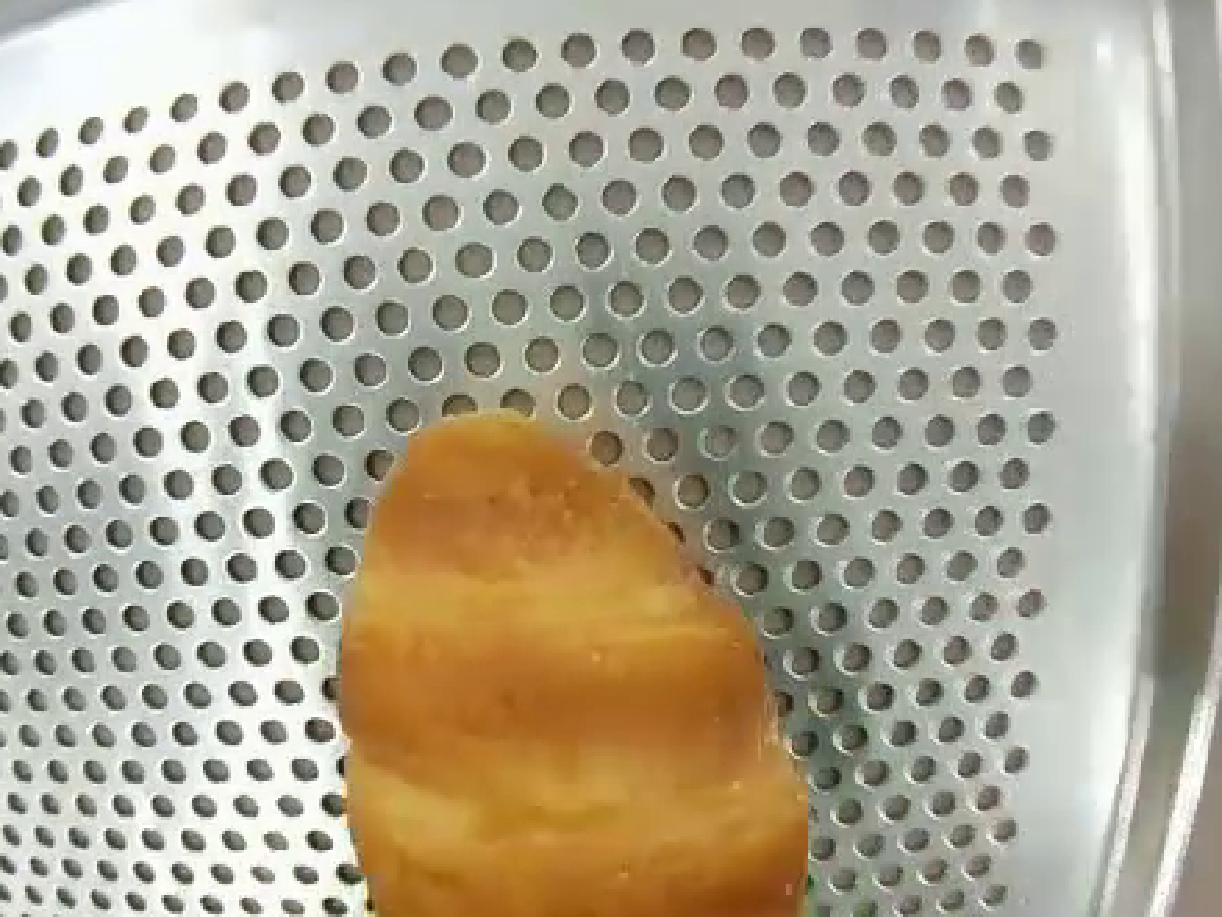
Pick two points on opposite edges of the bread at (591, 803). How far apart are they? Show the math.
True size ≈ 4.6 cm
Edges: (360, 855), (786, 761)
Size in pixels = √((786 - 360)² + (855 - 761)²) = 436 px
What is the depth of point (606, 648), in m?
0.10
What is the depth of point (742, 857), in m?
0.10
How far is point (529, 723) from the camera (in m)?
0.09
